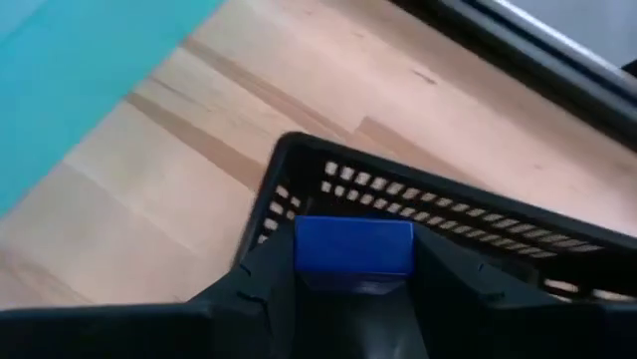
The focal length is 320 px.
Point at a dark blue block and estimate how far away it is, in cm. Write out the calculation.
Position in the image: (352, 250)
Endpoints: (296, 252), (412, 258)
Size in pixels = √((412 - 296)² + (258 - 252)²) = 116 px
Physical size ≈ 3.3 cm
Depth = focal length · physical size / size in pixels = 320 · 3.3 / 116 = 9.1 cm
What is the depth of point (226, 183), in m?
0.17
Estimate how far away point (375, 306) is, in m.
0.16
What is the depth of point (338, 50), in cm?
18.7
